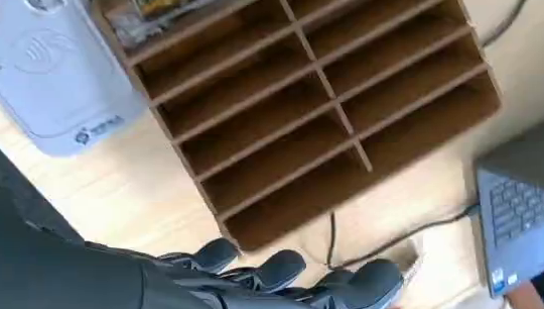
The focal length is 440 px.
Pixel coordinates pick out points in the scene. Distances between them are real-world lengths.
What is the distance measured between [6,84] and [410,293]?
1.631 ft

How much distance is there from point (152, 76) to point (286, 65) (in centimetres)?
9.2

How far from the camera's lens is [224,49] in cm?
29.9

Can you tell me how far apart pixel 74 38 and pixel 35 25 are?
0.023m

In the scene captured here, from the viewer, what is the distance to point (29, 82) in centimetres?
28.9

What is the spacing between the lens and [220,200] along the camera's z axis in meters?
0.292

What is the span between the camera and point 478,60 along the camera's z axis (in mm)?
306

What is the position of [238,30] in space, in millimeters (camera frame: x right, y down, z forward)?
(-24, -88, 316)

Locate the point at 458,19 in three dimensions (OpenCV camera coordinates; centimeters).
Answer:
(13.0, -9.3, 30.5)

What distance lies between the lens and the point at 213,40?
31.5 cm

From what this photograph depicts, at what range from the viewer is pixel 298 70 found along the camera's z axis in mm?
289

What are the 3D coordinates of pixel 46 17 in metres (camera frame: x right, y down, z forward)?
(-0.142, -0.086, 0.276)

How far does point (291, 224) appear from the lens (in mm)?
297

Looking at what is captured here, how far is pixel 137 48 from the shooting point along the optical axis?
0.266 meters

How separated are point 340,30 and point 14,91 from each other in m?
0.227

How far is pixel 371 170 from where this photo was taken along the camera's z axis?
30.5 cm
